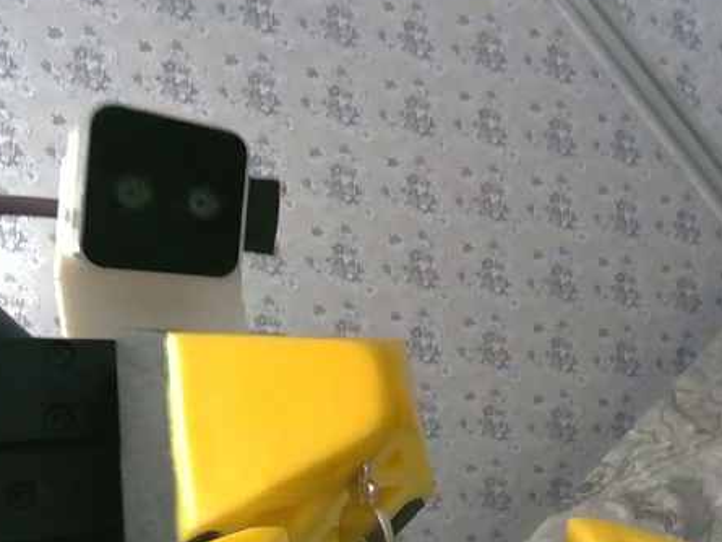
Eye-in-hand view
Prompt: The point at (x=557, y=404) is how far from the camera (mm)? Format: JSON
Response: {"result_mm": 747}

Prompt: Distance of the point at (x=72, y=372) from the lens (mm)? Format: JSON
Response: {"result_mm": 149}

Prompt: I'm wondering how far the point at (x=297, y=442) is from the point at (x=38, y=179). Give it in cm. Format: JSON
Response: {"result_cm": 67.6}

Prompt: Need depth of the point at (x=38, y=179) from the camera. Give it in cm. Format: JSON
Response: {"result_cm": 68.2}

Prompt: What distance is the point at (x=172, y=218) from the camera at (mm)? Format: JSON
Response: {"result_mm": 175}

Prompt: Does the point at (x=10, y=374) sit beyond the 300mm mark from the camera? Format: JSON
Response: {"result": false}

